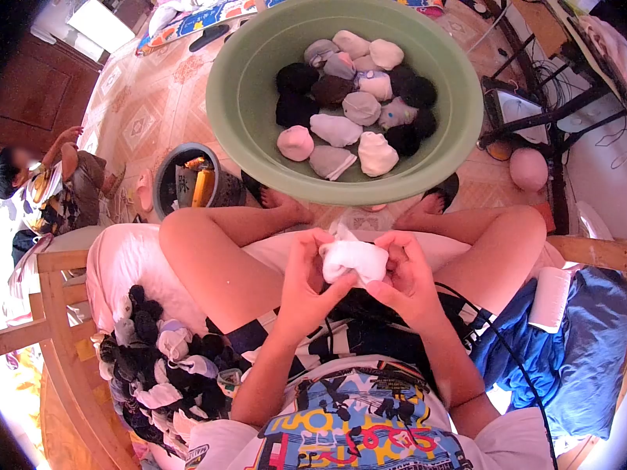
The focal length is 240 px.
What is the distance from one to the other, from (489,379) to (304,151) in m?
0.649

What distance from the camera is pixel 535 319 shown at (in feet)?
1.281

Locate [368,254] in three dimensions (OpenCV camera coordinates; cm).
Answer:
(6.2, 2.1, 26.3)

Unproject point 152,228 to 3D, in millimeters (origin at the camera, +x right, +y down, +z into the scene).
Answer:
(-486, -23, 608)

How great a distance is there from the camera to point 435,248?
1.558 feet

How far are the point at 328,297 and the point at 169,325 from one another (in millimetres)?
528

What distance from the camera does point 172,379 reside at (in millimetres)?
438

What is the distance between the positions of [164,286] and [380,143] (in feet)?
2.119

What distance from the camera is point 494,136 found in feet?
2.558

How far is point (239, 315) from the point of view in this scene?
41.4 centimetres

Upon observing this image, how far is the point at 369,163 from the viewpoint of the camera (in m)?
0.424

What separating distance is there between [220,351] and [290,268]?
39.2cm

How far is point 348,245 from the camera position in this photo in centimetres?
26.6

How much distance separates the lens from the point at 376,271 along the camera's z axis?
0.264 m

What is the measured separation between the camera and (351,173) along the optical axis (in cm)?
46.4

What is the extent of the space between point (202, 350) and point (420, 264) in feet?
1.746

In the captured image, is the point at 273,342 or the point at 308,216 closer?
the point at 273,342

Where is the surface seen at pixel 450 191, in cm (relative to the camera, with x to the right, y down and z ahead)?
(52.2, -17.3, 80.8)

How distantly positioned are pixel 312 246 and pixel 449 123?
0.328 m
